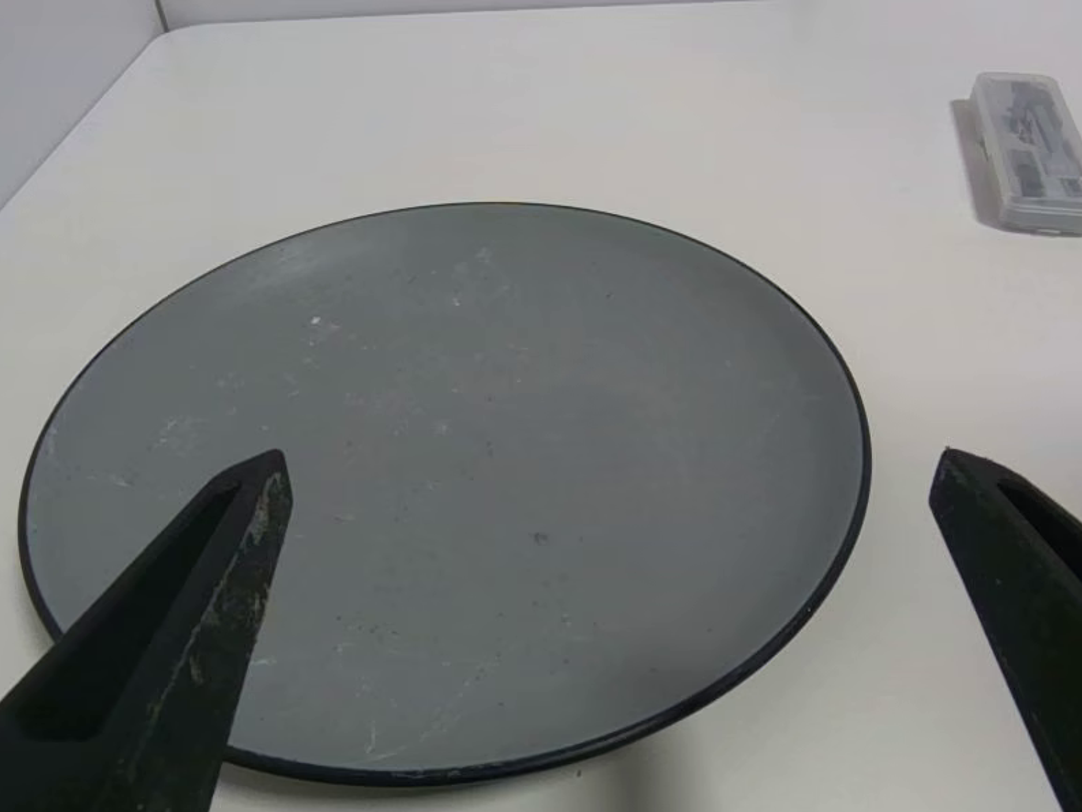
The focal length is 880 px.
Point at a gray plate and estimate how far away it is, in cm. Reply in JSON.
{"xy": [554, 404], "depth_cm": 26.5}
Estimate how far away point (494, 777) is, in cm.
17.6
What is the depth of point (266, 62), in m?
0.501
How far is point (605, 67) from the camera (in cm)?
47.1
